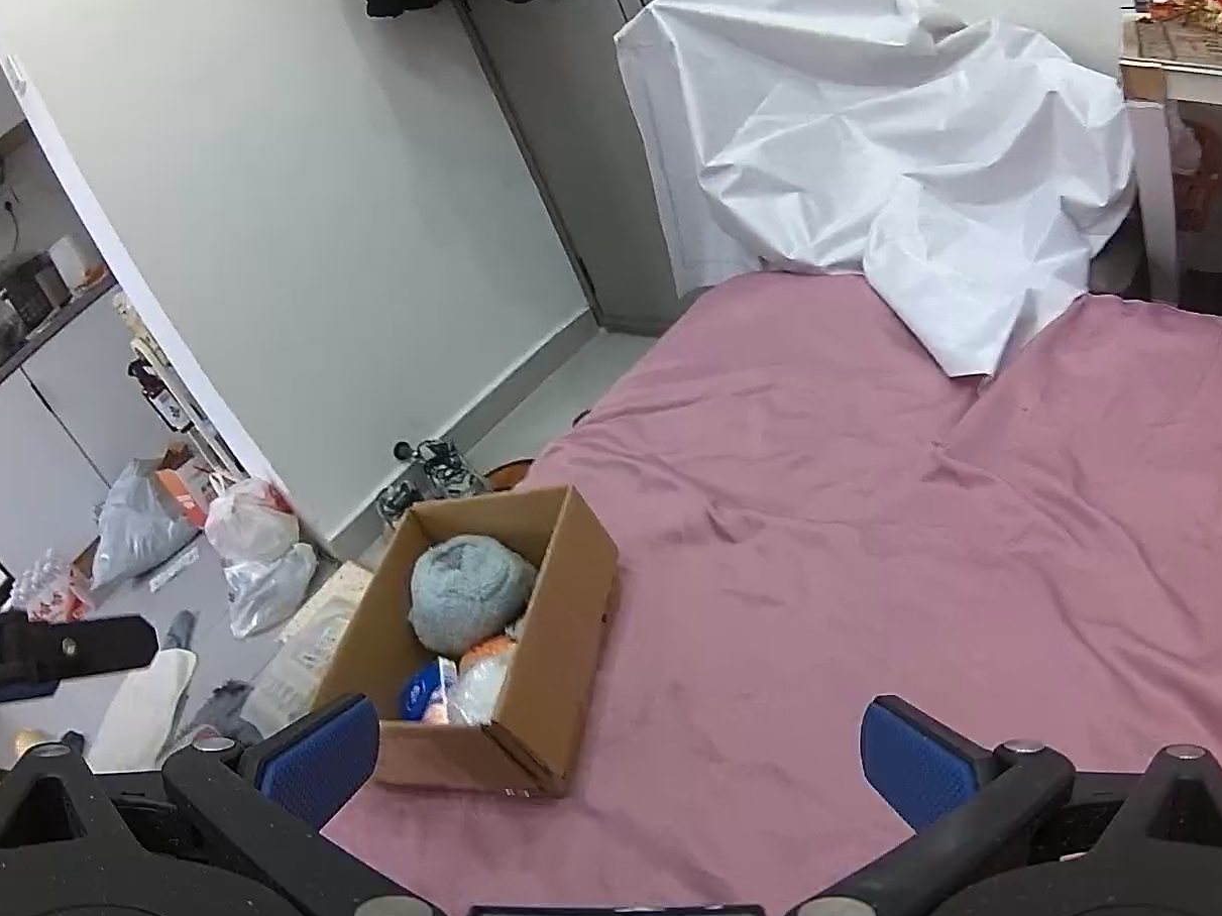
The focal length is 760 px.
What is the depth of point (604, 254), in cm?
178.3
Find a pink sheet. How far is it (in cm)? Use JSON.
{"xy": [1114, 551], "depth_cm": 40.0}
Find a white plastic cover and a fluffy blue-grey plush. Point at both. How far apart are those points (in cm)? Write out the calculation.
White plastic cover: at (823, 123), depth ~ 82.8 cm
Fluffy blue-grey plush: at (470, 583), depth ~ 52.8 cm
Gap in the image plane ~ 65.1 cm
Depth gap = 82.8 - 52.8 = 30.0 cm
Distance = sqrt(gap in the image plane**2 + depth gap**2) = sqrt(65.1**2 + 30.0**2) = 71.7 cm
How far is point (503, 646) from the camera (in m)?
0.536
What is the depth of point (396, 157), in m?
1.448
